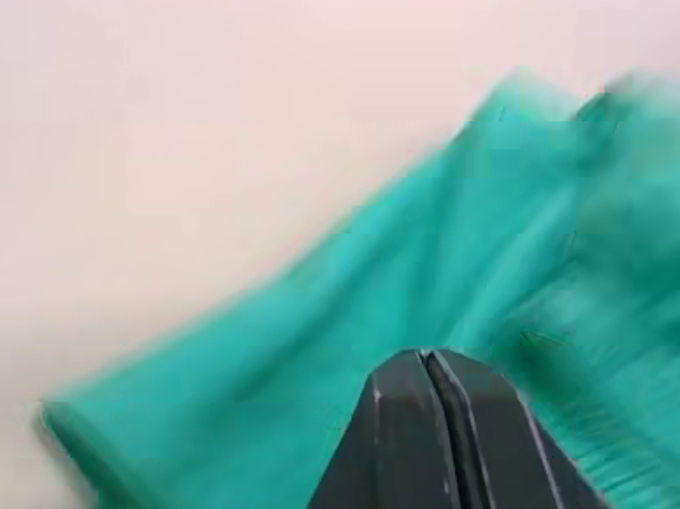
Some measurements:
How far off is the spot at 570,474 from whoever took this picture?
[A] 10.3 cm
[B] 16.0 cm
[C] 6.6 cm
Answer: C
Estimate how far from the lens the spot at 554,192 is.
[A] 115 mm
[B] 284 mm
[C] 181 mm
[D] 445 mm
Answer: C
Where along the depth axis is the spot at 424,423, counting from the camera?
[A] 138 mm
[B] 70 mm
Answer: B
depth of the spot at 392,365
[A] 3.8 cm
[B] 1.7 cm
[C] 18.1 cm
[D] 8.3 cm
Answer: D
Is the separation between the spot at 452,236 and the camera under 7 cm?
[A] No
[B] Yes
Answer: A
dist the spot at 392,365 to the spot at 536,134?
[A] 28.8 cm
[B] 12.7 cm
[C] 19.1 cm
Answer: B
